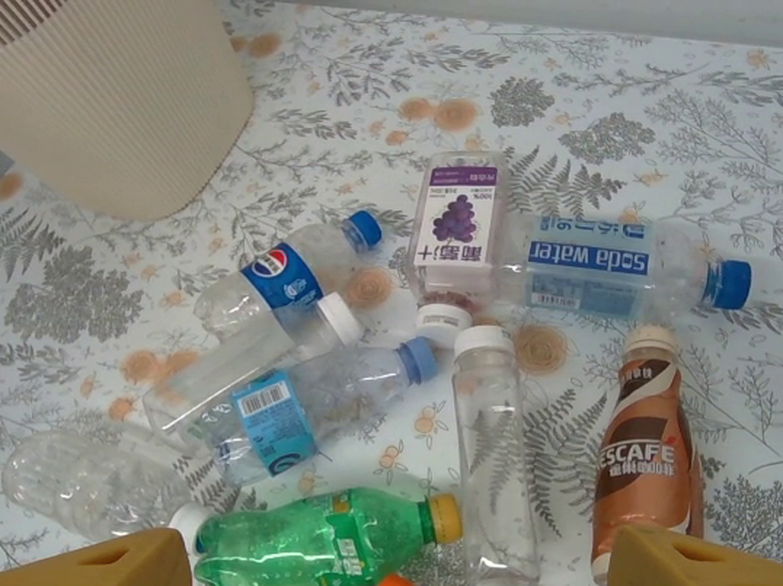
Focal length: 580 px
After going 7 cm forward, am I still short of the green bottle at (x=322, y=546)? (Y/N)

Y

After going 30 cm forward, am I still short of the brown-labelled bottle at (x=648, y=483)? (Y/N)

N

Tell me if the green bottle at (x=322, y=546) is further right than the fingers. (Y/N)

N

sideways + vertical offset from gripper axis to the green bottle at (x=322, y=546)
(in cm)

4.3 cm left, 17.9 cm down

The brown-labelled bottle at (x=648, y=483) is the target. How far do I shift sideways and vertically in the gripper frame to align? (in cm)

13.4 cm right, 12.8 cm down

